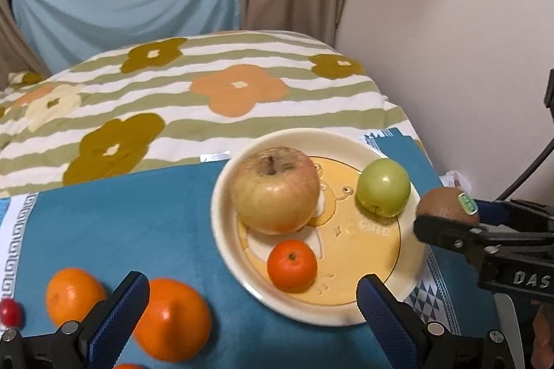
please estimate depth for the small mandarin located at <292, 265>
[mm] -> 175 millimeters
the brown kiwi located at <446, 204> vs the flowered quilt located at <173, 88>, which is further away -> the flowered quilt
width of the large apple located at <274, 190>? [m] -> 0.069 meters
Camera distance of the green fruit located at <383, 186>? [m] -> 0.205 meters
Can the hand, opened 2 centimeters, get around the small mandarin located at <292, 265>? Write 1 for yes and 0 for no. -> 0
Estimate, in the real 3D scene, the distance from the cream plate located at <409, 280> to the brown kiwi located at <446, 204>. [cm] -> 7.1 centimeters
